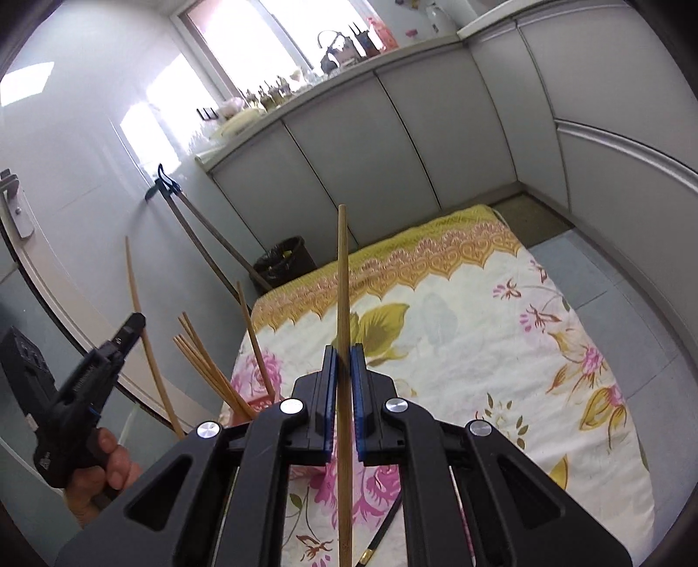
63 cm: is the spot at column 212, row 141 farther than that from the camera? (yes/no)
Yes
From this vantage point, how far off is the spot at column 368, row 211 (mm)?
~1083 mm
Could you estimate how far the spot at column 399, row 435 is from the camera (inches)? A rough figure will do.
~3 in
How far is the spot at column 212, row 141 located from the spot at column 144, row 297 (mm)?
~929 mm
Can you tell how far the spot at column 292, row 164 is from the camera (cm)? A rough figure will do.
~97 cm
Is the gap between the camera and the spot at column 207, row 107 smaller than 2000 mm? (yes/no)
Yes
